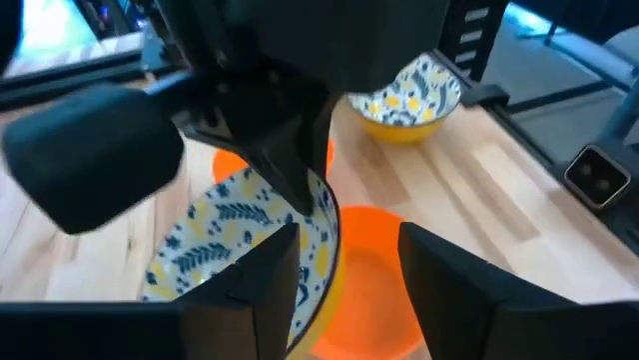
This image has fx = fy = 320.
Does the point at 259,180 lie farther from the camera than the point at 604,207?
no

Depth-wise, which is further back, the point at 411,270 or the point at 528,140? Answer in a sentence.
Out of the point at 411,270 and the point at 528,140, the one further from the camera is the point at 528,140.

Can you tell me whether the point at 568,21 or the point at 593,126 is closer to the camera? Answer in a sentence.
For the point at 568,21 versus the point at 593,126, closer to the camera is the point at 593,126.

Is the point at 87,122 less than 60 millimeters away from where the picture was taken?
no

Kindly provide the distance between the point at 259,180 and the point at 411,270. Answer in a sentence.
The Euclidean distance from the point at 259,180 to the point at 411,270 measures 129 millimeters.

